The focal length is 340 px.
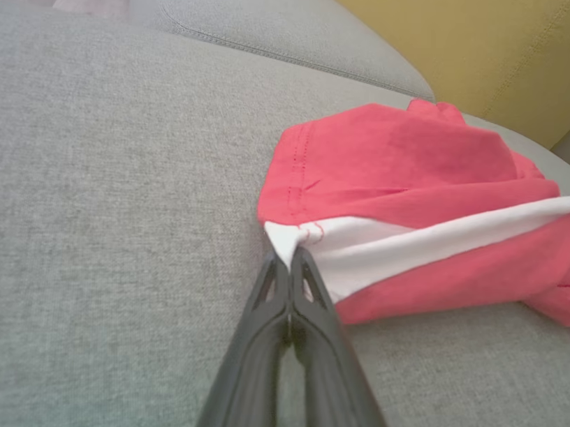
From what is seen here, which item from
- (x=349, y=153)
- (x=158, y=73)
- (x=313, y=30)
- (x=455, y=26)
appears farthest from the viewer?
(x=455, y=26)

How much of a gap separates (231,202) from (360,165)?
6.2 centimetres

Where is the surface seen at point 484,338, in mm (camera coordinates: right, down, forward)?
(92, 58, 152)

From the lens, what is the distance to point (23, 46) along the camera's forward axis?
0.188m

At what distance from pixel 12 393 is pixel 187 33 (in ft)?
1.666

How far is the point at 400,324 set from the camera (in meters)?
0.139

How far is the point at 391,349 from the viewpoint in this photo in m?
0.129

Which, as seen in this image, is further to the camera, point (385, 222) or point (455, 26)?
point (455, 26)

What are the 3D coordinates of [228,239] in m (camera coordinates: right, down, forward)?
(-0.022, 0.011, 0.135)

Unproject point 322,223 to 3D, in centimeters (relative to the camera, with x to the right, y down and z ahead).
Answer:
(1.3, 0.4, 11.4)

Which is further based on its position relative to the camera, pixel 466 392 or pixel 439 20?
pixel 439 20

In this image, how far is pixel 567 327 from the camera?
183mm

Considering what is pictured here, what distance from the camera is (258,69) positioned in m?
0.295

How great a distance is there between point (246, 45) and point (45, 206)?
18.37 inches

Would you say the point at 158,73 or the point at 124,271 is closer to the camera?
the point at 124,271

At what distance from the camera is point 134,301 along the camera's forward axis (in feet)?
0.344

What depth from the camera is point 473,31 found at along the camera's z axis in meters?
0.678

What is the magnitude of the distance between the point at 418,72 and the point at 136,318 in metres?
0.824

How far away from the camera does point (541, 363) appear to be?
0.156m

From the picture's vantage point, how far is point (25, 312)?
9.2cm

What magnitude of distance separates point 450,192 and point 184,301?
0.374 feet

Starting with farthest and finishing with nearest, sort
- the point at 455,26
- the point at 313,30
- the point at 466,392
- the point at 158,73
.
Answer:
the point at 455,26
the point at 313,30
the point at 158,73
the point at 466,392

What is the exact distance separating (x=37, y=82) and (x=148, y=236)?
0.109 meters
